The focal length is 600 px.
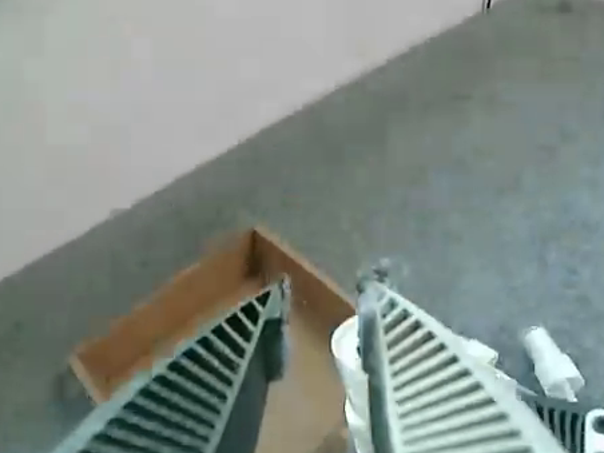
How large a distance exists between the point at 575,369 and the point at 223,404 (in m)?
0.32

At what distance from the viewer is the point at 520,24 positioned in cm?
65.7

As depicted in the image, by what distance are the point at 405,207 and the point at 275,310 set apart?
37.7 centimetres

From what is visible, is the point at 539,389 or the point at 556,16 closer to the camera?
the point at 539,389

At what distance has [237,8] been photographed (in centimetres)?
50.9

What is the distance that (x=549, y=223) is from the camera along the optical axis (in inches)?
17.87

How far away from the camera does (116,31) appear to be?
455mm

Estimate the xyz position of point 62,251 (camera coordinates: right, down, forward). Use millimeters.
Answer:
(-201, 21, 507)

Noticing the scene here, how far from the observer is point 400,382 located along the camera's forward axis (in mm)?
99

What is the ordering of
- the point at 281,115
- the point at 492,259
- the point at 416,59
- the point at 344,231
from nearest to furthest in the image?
the point at 492,259, the point at 344,231, the point at 281,115, the point at 416,59

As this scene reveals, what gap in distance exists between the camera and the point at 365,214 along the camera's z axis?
48.9cm

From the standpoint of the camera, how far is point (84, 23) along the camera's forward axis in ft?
1.44

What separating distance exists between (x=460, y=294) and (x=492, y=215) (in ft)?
0.27

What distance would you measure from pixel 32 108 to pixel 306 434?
0.992ft

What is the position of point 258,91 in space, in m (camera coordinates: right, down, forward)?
(-0.041, -0.127, 0.565)

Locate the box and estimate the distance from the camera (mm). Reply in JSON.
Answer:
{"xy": [183, 309], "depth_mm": 427}

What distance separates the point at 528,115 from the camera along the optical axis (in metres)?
0.55

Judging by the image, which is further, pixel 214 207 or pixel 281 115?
pixel 281 115
